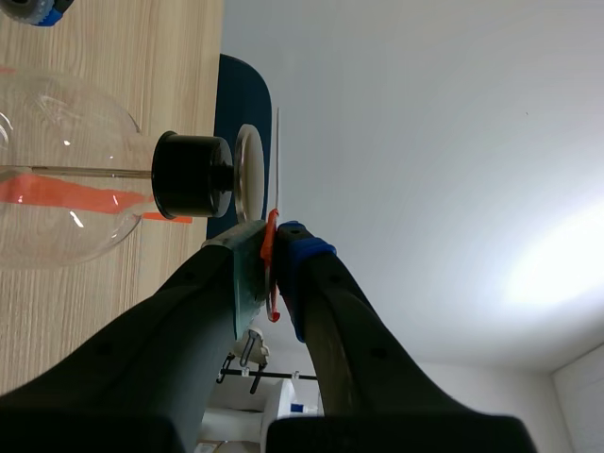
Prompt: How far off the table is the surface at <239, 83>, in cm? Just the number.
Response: 3.0

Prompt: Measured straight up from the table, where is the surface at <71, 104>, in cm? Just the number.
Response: 8.0

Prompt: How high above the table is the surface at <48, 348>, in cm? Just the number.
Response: 0.0

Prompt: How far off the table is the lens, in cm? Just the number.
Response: 18.8

